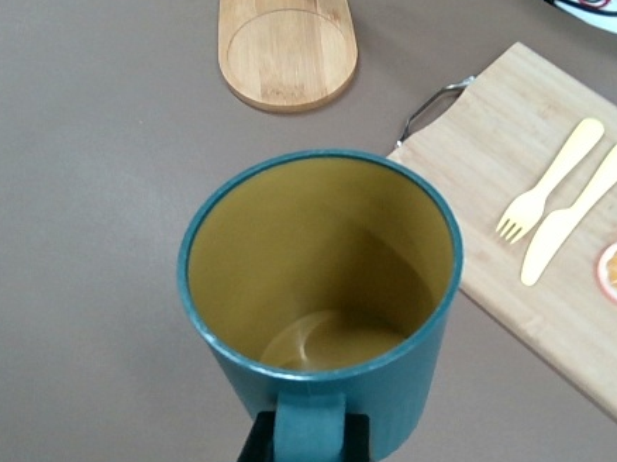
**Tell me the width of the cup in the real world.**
68 mm

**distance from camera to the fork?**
455 mm

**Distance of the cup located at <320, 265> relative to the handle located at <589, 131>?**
375 mm

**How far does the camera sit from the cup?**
216 mm

